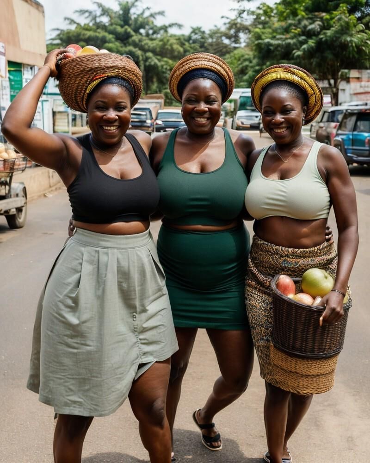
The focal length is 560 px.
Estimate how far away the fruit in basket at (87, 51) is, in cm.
270.3
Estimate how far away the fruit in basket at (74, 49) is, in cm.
278.9
